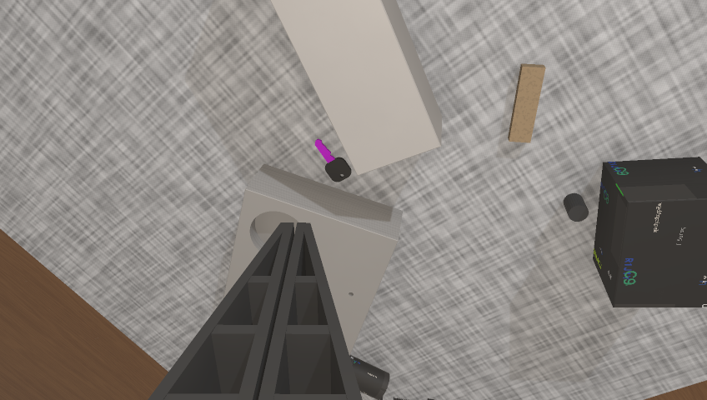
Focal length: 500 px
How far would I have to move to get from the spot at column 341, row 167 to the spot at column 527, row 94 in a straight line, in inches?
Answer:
6.9 inches
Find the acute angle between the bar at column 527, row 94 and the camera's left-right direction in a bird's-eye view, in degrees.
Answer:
89 deg
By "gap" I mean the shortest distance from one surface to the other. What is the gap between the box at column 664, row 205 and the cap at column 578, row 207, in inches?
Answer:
0.5 inches
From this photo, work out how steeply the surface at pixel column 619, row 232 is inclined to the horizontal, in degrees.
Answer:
88 deg
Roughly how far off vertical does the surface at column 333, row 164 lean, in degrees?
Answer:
88 deg
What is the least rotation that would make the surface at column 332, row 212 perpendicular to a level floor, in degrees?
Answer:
0 deg
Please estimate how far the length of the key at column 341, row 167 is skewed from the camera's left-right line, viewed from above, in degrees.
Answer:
56 deg
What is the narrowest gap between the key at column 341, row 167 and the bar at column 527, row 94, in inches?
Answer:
5.7 inches
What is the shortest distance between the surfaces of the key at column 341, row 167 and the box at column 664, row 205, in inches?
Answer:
8.7 inches
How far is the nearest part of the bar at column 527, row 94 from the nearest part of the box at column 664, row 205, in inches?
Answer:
2.6 inches
